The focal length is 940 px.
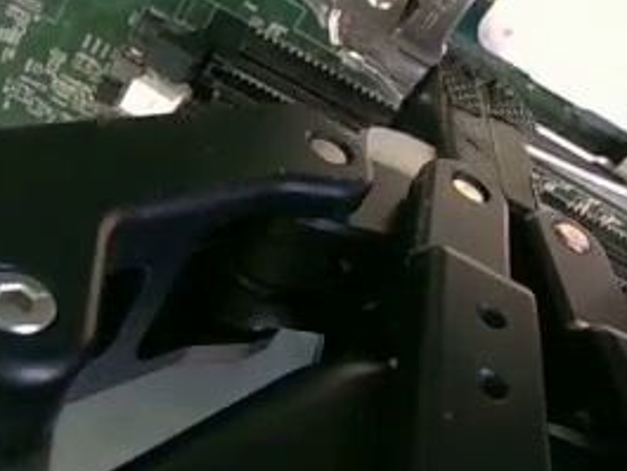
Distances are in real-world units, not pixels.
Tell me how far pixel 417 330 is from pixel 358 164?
31 mm

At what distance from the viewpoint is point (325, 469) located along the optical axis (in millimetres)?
76

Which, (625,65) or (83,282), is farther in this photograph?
(625,65)

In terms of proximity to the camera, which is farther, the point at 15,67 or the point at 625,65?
the point at 15,67

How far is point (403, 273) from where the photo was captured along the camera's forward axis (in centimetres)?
10.2

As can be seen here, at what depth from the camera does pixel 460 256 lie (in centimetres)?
9.9

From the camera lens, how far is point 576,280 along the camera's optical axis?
113 millimetres

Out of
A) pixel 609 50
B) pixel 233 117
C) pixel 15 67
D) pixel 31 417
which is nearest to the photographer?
pixel 31 417

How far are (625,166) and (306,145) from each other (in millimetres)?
84

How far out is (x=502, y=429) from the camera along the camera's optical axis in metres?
0.077

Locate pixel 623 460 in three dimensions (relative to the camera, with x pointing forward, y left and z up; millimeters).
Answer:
(86, -29, -21)

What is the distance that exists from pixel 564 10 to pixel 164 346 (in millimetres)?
89

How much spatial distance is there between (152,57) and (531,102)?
0.068 m

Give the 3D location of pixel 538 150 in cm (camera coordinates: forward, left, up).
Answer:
(17.2, -4.2, 1.6)

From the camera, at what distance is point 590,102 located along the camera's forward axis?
0.525ft

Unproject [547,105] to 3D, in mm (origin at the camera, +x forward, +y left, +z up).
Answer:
(169, -43, 24)

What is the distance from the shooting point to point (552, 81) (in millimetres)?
158

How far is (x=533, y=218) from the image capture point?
125mm

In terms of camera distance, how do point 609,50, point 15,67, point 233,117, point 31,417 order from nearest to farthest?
1. point 31,417
2. point 233,117
3. point 609,50
4. point 15,67

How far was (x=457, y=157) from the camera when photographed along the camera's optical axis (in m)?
0.131

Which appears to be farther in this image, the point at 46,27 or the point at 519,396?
the point at 46,27
